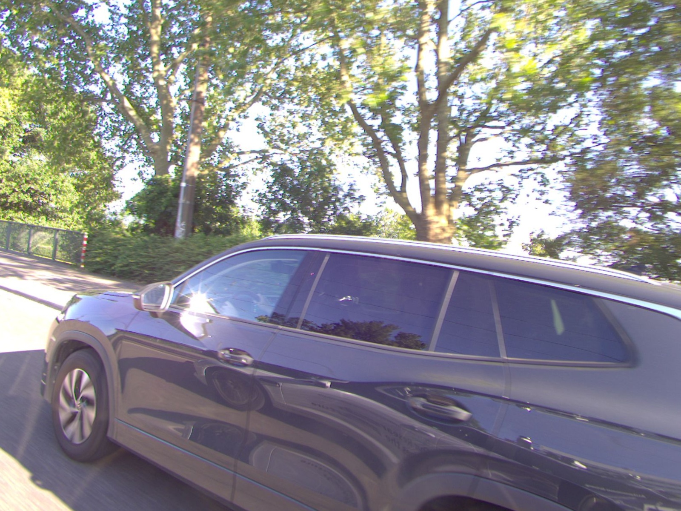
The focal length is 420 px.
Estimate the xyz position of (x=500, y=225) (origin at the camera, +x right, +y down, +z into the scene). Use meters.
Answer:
(6.24, -1.11, 16.01)

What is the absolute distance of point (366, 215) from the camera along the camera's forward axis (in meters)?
14.3

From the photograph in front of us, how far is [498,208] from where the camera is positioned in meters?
13.1

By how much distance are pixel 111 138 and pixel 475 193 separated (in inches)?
775

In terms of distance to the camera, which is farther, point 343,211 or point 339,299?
point 343,211

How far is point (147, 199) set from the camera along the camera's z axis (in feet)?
46.9

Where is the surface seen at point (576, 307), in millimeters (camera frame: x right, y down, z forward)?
(871, 183, 1499)

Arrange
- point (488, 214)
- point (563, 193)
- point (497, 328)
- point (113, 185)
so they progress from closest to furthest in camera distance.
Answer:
point (497, 328) → point (563, 193) → point (488, 214) → point (113, 185)

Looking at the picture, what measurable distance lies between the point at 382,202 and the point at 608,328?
16.2 metres

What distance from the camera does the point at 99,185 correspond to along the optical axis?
2223 centimetres

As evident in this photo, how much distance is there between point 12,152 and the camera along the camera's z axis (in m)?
44.6

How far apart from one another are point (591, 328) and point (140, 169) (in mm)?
26127

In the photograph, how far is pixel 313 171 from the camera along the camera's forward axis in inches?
559

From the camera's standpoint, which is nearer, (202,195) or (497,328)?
(497,328)

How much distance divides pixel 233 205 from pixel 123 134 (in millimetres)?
11401

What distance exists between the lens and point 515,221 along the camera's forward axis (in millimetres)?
15374

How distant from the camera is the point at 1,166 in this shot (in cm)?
4359

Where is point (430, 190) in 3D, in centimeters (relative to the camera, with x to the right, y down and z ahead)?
(230, -159, 1061)

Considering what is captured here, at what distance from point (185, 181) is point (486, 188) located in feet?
32.0

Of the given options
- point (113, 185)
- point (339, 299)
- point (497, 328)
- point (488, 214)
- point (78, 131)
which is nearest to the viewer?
point (497, 328)

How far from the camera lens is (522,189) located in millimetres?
14214

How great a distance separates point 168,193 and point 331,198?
214 inches

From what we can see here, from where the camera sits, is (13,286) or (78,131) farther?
(78,131)
